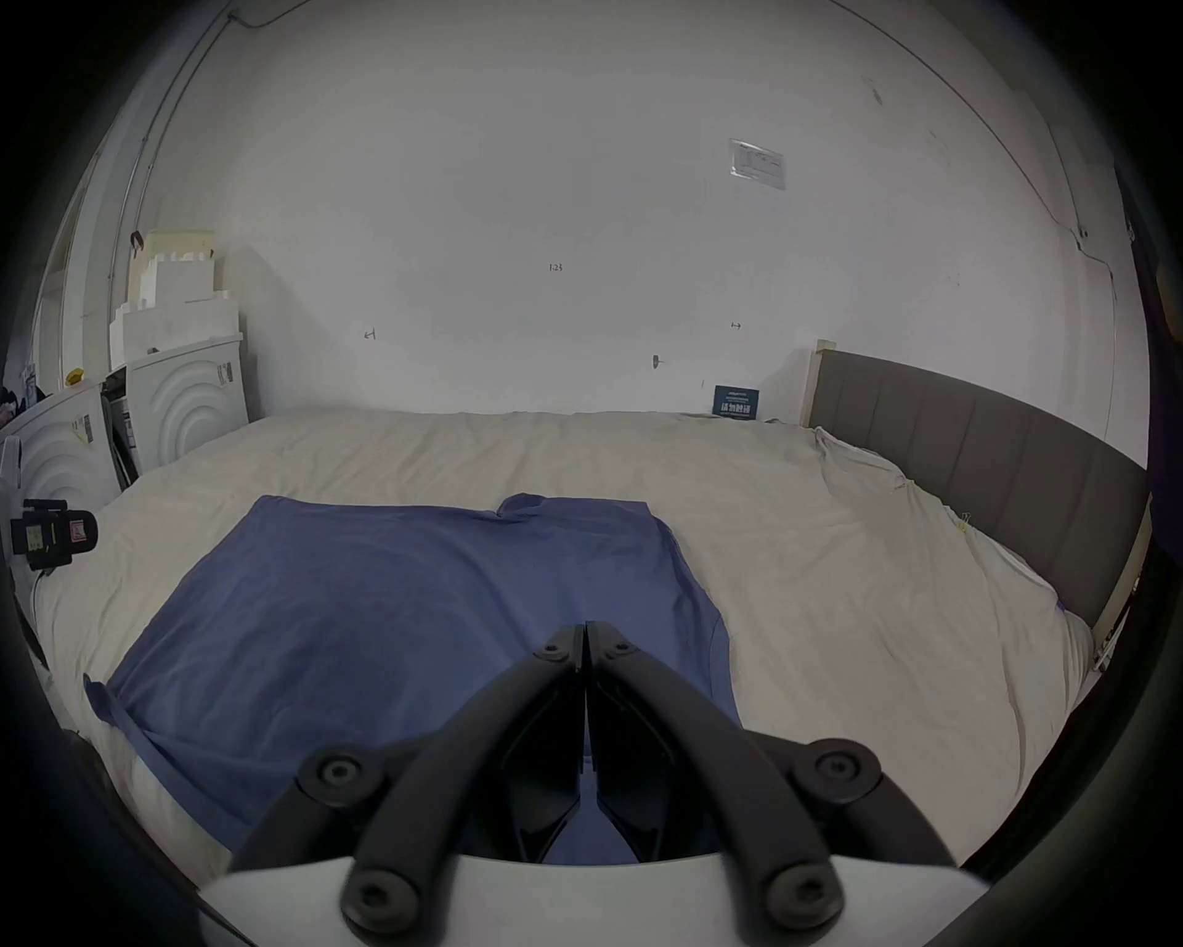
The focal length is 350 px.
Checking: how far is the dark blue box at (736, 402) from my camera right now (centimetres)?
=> 117.1 centimeters
